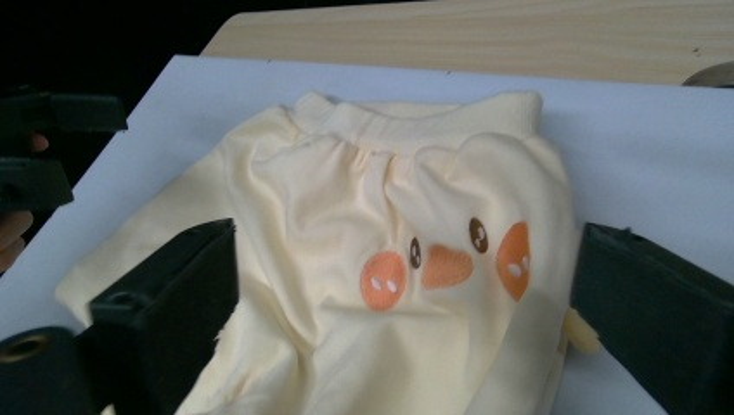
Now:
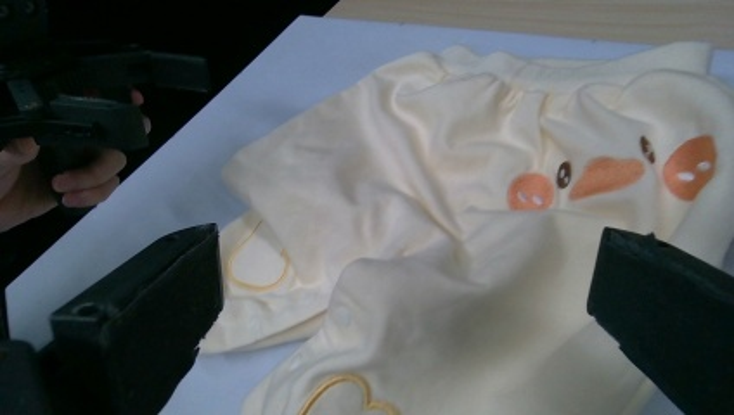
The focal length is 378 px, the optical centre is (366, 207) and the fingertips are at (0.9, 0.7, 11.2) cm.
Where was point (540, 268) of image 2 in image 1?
[381, 393]
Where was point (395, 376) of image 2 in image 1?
out of view
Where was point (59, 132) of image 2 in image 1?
out of view
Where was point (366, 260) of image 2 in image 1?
out of view
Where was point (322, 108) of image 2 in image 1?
[174, 188]
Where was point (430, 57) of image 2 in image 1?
[281, 114]
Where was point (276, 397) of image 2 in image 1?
out of view
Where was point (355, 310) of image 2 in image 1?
out of view
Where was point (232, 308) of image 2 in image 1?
out of view
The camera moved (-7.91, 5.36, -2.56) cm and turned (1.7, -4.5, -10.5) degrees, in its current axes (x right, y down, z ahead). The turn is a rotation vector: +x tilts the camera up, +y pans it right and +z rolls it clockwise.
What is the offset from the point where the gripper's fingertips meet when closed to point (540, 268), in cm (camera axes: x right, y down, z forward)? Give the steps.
In image 1: (381, 393)
Lens distortion: small
With the camera's turn undone = (381, 393) rotated by (-1.7, 4.5, 10.5) degrees = (375, 410)
Parallax in x = 375 - 540 = -165 px
Pixels from centre = 375 - 366 = 9 px
Depth = (focal length * move right - pixels from centre * move ahead) / parallax = (378 * (-7.91) - 9 * (-2.56)) / (-165) = (-2989.98 - (-23.04)) / (-165) = -2966.94 / (-165) = 18.0 cm
Right of the camera = (x - centre x) * depth / focal length = (540 - 366) * 18.0 / 378 = 8.3 cm
Down from the camera = (y - centre y) * depth / focal length = (268 - 207) * 18.0 / 378 = 2.9 cm
From the fingertips = (right, down, depth) - fingertips = (8.3, 2.9, 18.0) - (0.9, 0.7, 11.2) = (7.4, 2.2, 6.8) cm
Between the fingers? no
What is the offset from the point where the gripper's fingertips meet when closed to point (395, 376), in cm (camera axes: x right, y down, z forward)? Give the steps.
In image 1: out of view, so can't triangulate
Depth by eye: about 16.9 cm
Right of the camera = (x - centre x) * depth / focal length = (395 - 366) * 16.9 / 378 = 1.3 cm
Down from the camera = (y - centre y) * depth / focal length = (376 - 207) * 16.9 / 378 = 7.6 cm
From the fingertips = (right, down, depth) - fingertips = (1.3, 7.6, 16.9) - (0.9, 0.7, 11.2) = (0.4, 6.9, 5.7) cm
Between the fingers? no
